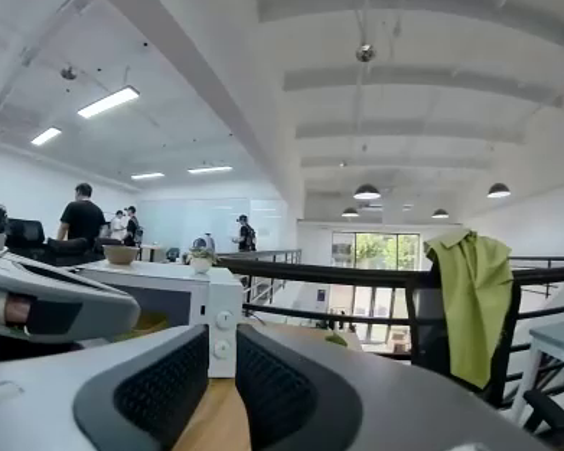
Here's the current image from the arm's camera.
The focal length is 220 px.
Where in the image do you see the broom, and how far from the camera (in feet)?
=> broom not visible
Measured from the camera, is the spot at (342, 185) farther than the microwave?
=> yes
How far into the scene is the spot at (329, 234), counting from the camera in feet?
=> 21.4
